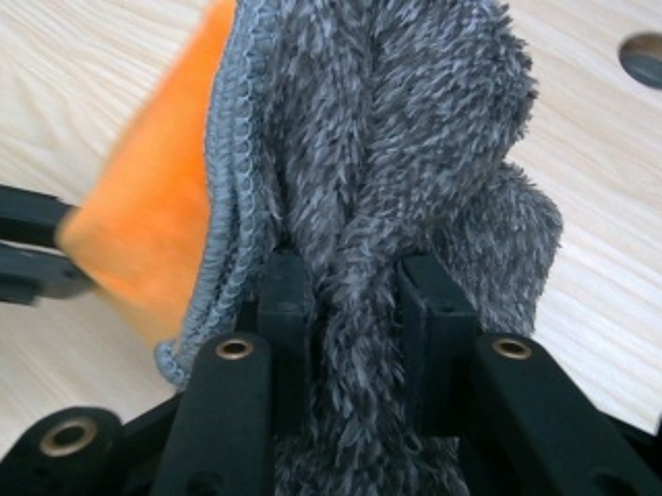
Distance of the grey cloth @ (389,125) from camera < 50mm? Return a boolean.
false
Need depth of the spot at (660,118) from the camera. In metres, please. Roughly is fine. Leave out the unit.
0.27
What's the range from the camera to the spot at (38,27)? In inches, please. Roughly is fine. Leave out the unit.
12
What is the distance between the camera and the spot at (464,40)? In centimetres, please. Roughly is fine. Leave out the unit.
9
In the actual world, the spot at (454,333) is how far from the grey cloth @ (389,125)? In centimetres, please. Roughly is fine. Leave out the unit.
5
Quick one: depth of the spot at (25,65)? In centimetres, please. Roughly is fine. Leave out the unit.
28
